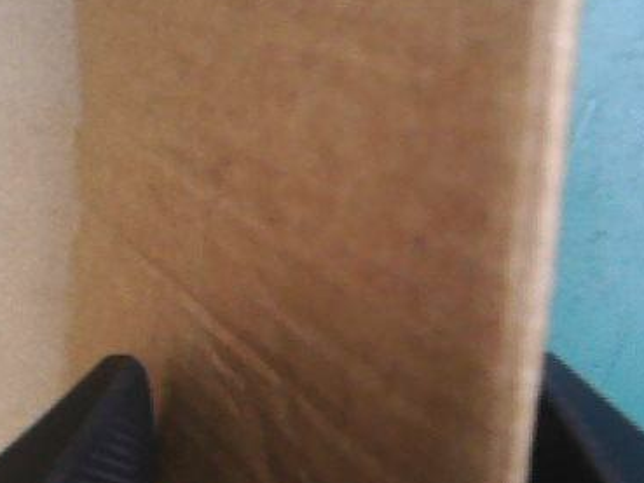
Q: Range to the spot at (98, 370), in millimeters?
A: Approx. 113 mm
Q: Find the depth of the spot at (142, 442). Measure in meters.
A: Approx. 0.115 m
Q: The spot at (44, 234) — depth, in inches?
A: Approx. 7.1 in
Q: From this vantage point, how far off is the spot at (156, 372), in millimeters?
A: Approx. 152 mm
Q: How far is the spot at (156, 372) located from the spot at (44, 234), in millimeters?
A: Approx. 48 mm
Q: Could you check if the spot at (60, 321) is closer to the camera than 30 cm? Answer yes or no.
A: Yes
